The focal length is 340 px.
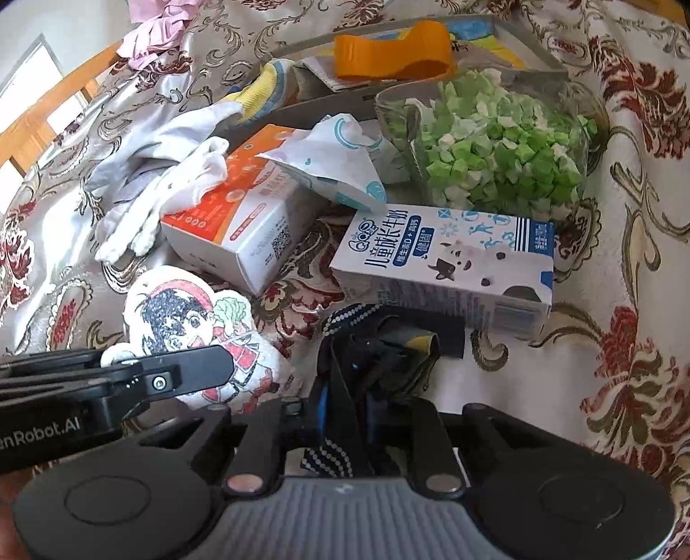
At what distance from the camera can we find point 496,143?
0.560 ft

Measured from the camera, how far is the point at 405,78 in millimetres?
230

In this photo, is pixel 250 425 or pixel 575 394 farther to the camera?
pixel 575 394

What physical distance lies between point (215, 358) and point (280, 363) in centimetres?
3.8

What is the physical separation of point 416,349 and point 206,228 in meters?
0.140

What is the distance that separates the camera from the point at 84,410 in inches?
2.81

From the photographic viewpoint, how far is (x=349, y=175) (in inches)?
6.91

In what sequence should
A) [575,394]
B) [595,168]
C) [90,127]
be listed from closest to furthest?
[575,394] → [595,168] → [90,127]

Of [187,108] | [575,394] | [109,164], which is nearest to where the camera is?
[575,394]

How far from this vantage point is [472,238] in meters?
0.160

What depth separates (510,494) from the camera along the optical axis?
4.6 cm

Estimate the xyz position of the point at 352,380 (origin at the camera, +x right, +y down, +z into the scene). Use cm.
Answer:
(0.3, 3.9, 12.7)

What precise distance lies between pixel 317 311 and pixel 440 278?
0.073m

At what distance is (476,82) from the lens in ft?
0.661

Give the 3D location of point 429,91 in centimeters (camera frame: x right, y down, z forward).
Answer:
(6.0, -13.5, 20.9)

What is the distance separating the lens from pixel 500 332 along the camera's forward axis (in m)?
0.156

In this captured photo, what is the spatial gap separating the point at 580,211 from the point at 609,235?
3.4cm

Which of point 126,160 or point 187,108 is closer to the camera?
point 126,160

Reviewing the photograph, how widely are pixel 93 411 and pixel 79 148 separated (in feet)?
1.416

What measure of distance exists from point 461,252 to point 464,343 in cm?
4.5

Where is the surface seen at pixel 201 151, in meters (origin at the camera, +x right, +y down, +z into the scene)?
(-0.105, -0.096, 0.222)

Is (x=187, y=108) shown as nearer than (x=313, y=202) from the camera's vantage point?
No

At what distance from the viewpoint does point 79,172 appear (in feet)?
0.988
